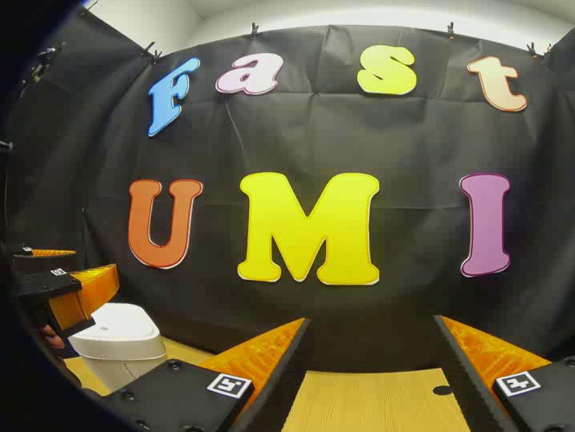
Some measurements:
Pixel (517,96) is how far from the camera in centimeters?

51.8cm

Pixel (171,197) is how far from the camera in centimeters?

70.8cm

Pixel (433,297) is how far from the camera in centimeters?

53.1cm

Pixel (374,166) is how far from the camera in centimeters?

60.1cm

